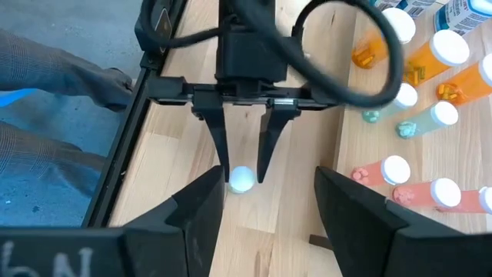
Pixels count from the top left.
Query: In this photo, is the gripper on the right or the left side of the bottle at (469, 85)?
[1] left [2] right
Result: 1
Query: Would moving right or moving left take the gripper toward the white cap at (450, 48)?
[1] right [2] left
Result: 1
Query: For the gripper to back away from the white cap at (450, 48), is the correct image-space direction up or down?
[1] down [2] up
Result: 1
